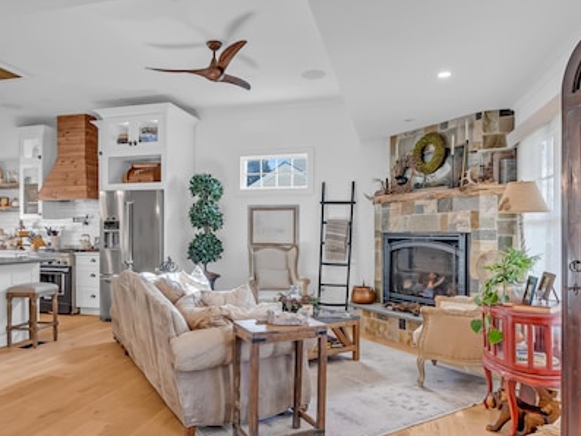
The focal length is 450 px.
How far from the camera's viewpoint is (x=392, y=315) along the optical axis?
5.20 m

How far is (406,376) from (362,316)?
72.0 inches

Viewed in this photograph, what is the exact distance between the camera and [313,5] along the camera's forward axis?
270 centimetres

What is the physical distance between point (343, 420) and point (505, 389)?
1036 millimetres

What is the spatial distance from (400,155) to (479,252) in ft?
5.62

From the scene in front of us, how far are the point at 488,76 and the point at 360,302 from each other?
3.06 meters

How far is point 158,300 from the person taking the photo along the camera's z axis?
2978 millimetres

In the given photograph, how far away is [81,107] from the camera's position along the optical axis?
622 cm

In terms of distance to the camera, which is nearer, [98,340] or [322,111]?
[98,340]

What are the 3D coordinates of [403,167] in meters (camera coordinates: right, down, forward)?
(1.42, -0.63, 5.85)

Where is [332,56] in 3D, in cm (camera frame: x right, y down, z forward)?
(31, -120, 345)

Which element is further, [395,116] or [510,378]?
[395,116]

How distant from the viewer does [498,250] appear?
15.3 ft

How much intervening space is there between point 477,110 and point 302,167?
242cm

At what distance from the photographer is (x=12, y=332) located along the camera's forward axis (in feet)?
15.5

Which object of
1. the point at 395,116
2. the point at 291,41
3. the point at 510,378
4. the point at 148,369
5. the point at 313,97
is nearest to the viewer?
the point at 510,378

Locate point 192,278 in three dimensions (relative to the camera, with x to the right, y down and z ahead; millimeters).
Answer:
(-968, 601, 4415)

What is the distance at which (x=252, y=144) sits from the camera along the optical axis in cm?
653

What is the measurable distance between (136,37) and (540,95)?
3494mm

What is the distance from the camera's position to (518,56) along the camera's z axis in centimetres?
345

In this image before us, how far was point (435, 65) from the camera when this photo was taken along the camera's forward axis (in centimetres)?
360

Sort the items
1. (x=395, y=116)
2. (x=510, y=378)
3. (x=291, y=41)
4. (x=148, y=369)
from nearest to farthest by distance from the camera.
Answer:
(x=510, y=378)
(x=148, y=369)
(x=291, y=41)
(x=395, y=116)
